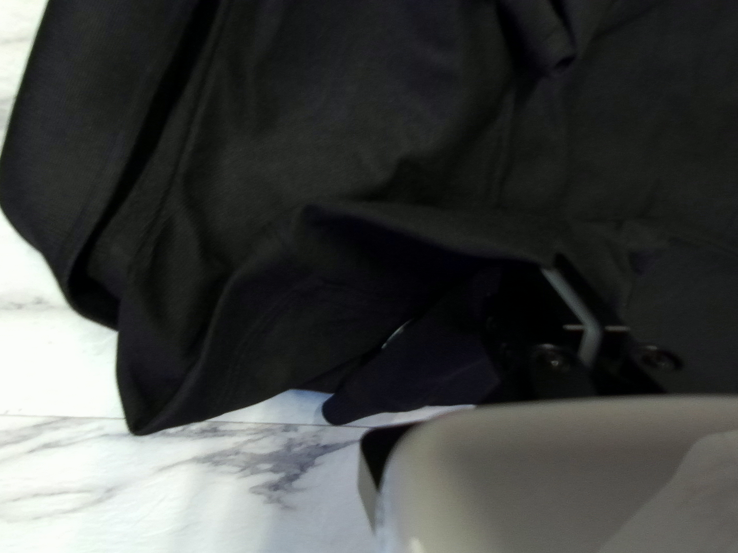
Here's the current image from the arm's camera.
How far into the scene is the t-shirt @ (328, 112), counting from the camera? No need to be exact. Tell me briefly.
Roughly 18 centimetres from the viewpoint.

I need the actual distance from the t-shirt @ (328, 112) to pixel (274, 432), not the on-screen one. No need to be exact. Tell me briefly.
About 15 centimetres apart.

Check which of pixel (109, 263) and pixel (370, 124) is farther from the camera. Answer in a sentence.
That would be pixel (370, 124).

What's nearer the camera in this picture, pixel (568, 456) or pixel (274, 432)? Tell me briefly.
Going with pixel (568, 456).

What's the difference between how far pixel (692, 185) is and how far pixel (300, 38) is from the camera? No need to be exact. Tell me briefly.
Around 14 centimetres deeper.

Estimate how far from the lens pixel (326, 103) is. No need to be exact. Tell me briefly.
Roughly 18 centimetres.

